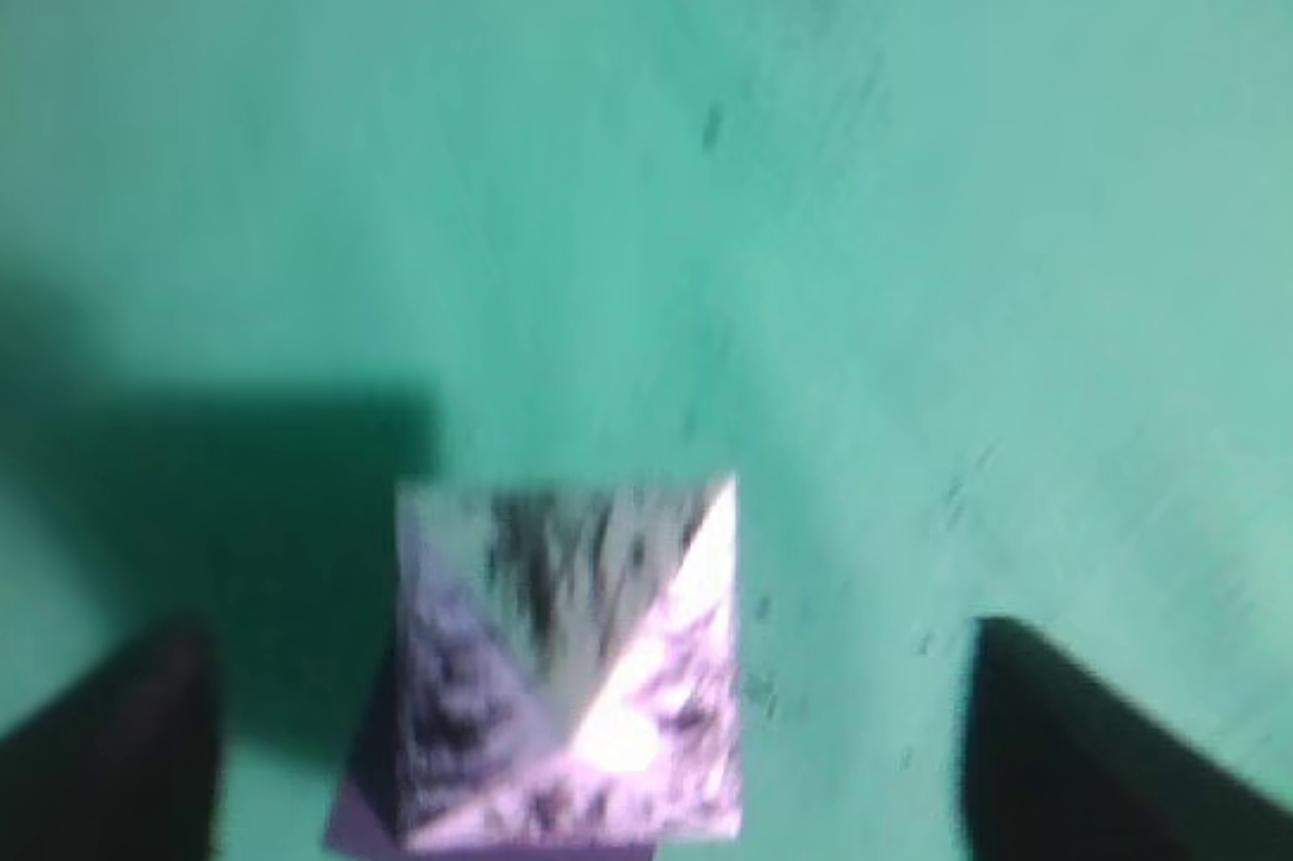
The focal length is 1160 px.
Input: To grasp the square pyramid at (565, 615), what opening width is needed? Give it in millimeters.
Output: 54
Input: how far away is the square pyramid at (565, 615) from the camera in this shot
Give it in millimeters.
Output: 178
